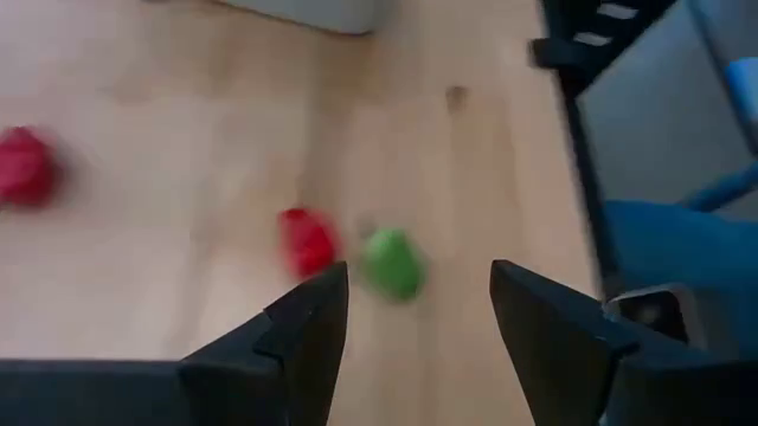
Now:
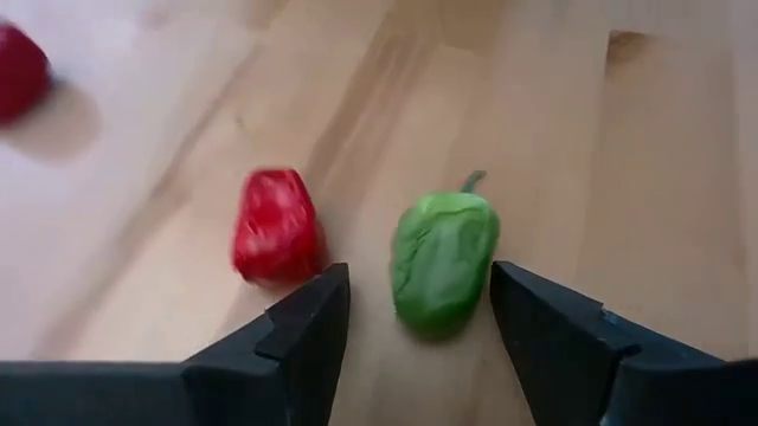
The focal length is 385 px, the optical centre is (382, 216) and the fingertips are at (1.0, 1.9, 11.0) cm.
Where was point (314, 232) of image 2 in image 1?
[328, 243]
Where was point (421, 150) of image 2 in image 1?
[362, 181]
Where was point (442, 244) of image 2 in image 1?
[393, 252]
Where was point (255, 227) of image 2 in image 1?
[301, 247]
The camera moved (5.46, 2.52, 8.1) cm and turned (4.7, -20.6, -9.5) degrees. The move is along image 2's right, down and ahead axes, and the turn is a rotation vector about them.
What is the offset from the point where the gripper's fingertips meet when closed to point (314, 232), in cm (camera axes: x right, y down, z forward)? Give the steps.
Same point in image 1: (328, 243)
Lens distortion: small
Corrected for the turn = (328, 243) rotated by (-4.7, 20.6, 9.5) degrees = (461, 278)
Disparity in x = 461 - 314 = 147 px
Pixels from centre = 461 - 382 = 79 px
Depth = (focal length * move right - pixels from centre * move ahead) / disparity = (385 * 5.46 - 79 * 8.1) / 147 = (2102.1 - 639.9) / 147 = 1462.2 / 147 = 9.9 cm
Right of the camera = (x - centre x) * depth / focal length = (314 - 382) * 9.9 / 385 = -1.7 cm
Down from the camera = (y - centre y) * depth / focal length = (232 - 216) * 9.9 / 385 = 0.4 cm
Offset = (right, down, depth) - fingertips = (-1.7, 0.4, 9.9) - (1.0, 1.9, 11.0) = (-2.7, -1.5, -1.1) cm
Is that point where the fingertips would close? maybe
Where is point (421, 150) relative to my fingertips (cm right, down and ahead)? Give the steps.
Same point in image 1: (362, 181)
Lens distortion: small
Corrected for the turn = (362, 181) rotated by (-4.7, 20.6, 9.5) degrees = (507, 221)
Disparity in x = 507 - 421 = 86 px
Pixels from centre = 507 - 382 = 125 px
Depth = (focal length * move right - pixels from centre * move ahead) / disparity = (385 * 5.46 - 125 * 8.1) / 86 = (2102.1 - 1012.5) / 86 = 1089.6 / 86 = 12.7 cm
Right of the camera = (x - centre x) * depth / focal length = (421 - 382) * 12.7 / 385 = 1.3 cm
Down from the camera = (y - centre y) * depth / focal length = (150 - 216) * 12.7 / 385 = -2.2 cm
Offset = (right, down, depth) - fingertips = (1.3, -2.2, 12.7) - (1.0, 1.9, 11.0) = (0.3, -4.1, 1.7) cm
Is that point where the fingertips would close? no
